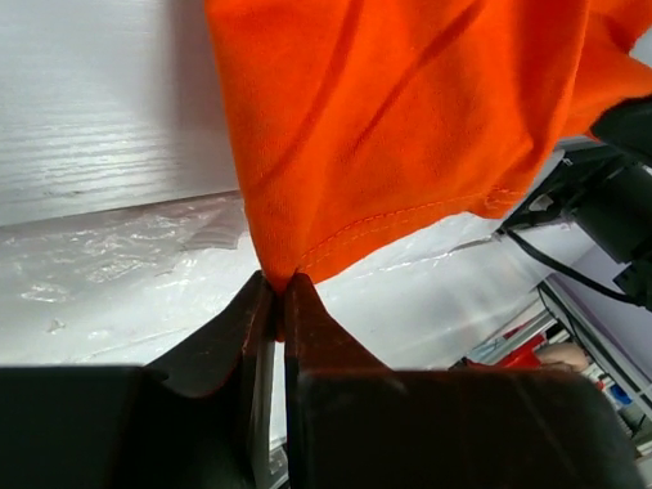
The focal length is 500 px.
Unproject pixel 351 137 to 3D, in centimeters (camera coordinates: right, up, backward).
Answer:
(0.7, 3.0, -14.1)

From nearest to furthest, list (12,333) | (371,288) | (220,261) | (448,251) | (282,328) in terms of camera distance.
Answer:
1. (282,328)
2. (12,333)
3. (220,261)
4. (371,288)
5. (448,251)

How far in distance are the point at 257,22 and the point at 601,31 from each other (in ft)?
0.52

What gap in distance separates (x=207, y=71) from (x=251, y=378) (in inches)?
3.00

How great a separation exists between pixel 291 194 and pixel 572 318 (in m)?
0.71

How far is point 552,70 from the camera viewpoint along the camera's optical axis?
170 mm

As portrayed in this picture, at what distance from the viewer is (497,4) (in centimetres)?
14.1

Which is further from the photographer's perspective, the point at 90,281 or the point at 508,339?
the point at 508,339

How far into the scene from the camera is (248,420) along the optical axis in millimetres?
80

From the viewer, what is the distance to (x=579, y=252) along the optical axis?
2.228ft

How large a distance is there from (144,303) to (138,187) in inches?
2.56

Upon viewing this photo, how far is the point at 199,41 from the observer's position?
0.367 feet

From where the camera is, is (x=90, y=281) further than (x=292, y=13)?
Yes

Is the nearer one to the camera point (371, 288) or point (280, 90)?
point (280, 90)

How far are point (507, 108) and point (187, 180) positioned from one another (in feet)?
0.35

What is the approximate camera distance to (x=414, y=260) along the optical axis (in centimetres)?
34.0

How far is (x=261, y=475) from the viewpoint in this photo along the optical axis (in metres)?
0.10

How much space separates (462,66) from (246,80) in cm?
7.4

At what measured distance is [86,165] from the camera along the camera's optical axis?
122mm

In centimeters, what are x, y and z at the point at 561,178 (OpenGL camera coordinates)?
(16.6, 4.7, -36.1)

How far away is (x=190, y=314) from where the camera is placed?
219mm

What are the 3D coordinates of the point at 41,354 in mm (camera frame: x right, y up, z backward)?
(-103, -40, -177)

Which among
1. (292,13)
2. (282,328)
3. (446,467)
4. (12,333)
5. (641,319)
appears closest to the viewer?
(446,467)
